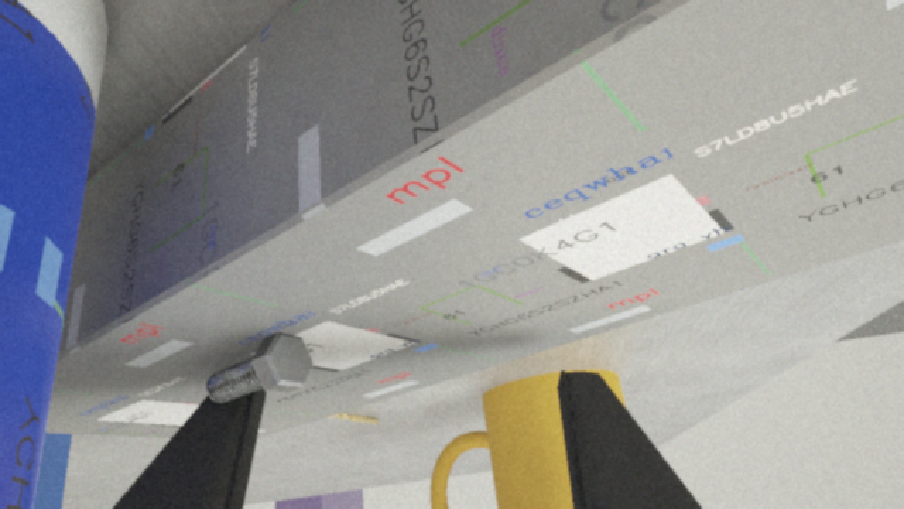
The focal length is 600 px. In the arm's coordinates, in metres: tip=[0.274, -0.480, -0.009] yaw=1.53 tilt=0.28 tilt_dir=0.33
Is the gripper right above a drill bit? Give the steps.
Drill bit: pixel (358, 417)
Where the gripper would land: (407, 353)
Offset right in the picture ≈ -0.045 m
Offset up in the picture ≈ -0.240 m
Picture right, in the arm's axes = (cos(yaw), sin(yaw)) = (cos(1.53), sin(1.53)) = (0.041, 0.999)
Picture up, in the arm's axes = (-sin(yaw), cos(yaw)) = (-0.999, 0.041)
Move = offset right * picture right + offset up * picture up = -0.045 * (0.041, 0.999) + (-0.240) * (-0.999, 0.041) = (0.238, -0.055) m
Goal = tip + move = (0.274, -0.480) + (0.238, -0.055) = (0.512, -0.535) m
Distance to move = sqrt(0.238^2 + (-0.055)^2) = 0.244 m
Lined up (within 0.02 m)? 0.244 >= 0.02, so no
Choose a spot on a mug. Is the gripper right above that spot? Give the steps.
Mug: pixel (520, 444)
Where the gripper would land: (407, 353)
Offset right in the picture ≈ 0.043 m
Offset up in the picture ≈ -0.203 m
Picture right, in the arm's axes = (cos(yaw), sin(yaw)) = (cos(1.53), sin(1.53)) = (0.041, 0.999)
Picture up, in the arm's axes = (-sin(yaw), cos(yaw)) = (-0.999, 0.041)
Move = offset right * picture right + offset up * picture up = 0.043 * (0.041, 0.999) + (-0.203) * (-0.999, 0.041) = (0.205, 0.035) m
Goal = tip + move = (0.274, -0.480) + (0.205, 0.035) = (0.479, -0.445) m
Distance to move = sqrt(0.205^2 + 0.035^2) = 0.208 m
Lined up (within 0.02 m)? 0.208 >= 0.02, so no
